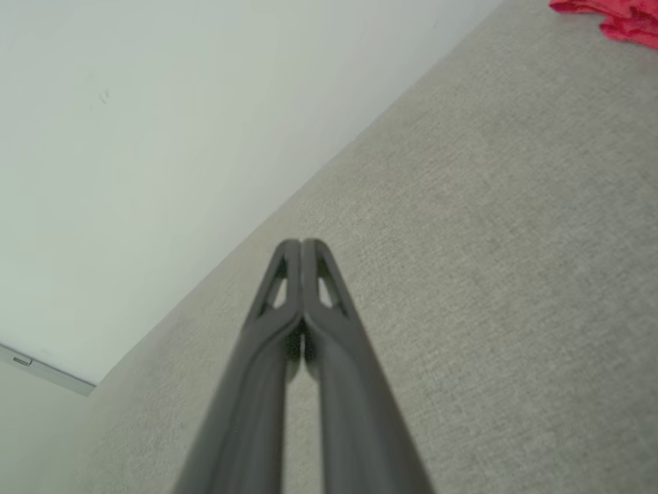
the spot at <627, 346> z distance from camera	6 in
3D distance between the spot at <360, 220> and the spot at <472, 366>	6 in
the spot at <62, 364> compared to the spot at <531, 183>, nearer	the spot at <531, 183>
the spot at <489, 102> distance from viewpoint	12 in
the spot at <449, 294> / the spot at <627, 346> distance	3 in
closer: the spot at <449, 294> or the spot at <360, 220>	the spot at <449, 294>
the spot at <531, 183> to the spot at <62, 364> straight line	43 in
